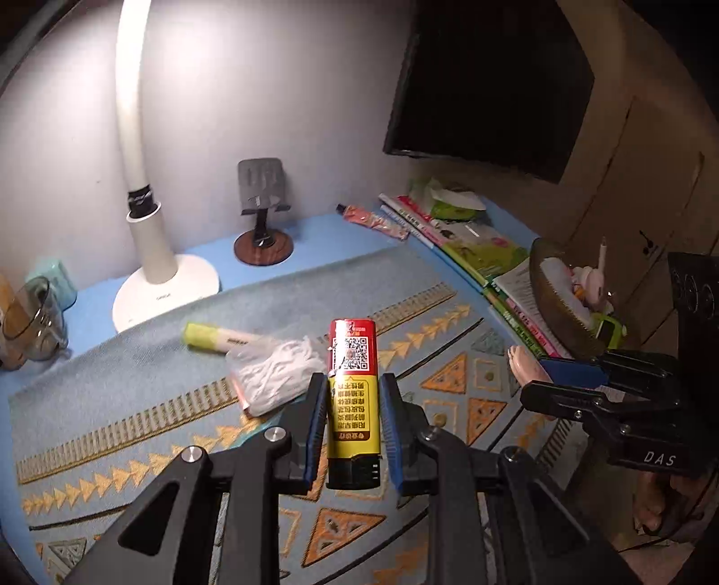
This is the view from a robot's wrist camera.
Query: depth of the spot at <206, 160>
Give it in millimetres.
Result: 298
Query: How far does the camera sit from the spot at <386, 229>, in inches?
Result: 18.9
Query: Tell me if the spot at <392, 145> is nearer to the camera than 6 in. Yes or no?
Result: no
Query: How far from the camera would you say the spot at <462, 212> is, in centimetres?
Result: 51.4
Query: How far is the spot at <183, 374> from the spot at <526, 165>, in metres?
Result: 0.857
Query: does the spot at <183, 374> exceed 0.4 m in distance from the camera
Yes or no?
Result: no
